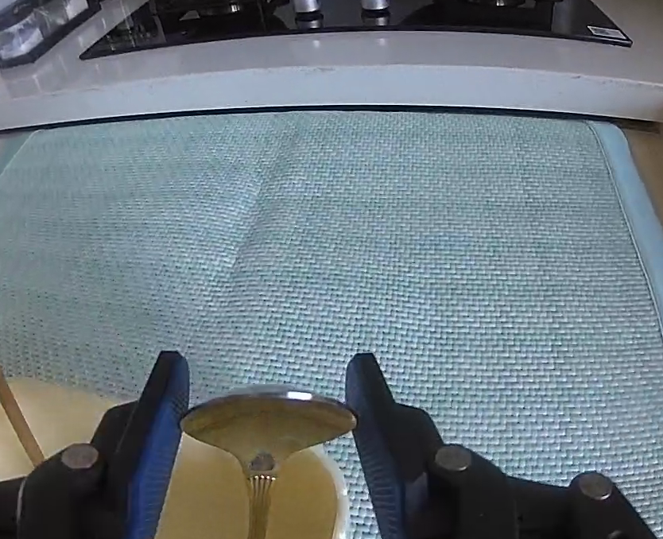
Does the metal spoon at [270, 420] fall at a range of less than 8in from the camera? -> yes
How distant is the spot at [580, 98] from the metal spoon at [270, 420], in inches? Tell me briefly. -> From the metal spoon at [270, 420] to the spot at [580, 98] it is 19.2in.
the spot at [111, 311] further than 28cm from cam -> yes
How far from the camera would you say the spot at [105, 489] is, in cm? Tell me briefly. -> The z-distance from the camera to the spot at [105, 489] is 7.0cm.
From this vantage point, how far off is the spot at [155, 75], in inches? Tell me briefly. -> The z-distance from the camera to the spot at [155, 75] is 20.1in.
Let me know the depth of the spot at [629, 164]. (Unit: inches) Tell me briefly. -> The camera is separated from the spot at [629, 164] by 16.3in.
